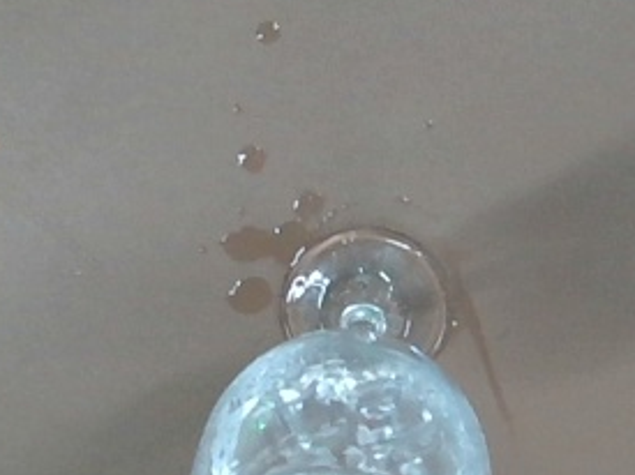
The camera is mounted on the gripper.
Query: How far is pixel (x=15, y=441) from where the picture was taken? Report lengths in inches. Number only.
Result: 16.2
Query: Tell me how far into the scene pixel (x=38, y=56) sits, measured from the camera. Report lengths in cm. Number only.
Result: 36.7
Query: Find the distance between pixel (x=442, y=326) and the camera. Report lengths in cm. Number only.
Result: 37.3
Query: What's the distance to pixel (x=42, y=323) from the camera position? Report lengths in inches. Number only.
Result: 15.6
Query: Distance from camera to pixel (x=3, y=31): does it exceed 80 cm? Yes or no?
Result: No
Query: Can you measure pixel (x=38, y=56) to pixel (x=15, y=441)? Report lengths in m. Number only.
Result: 0.172
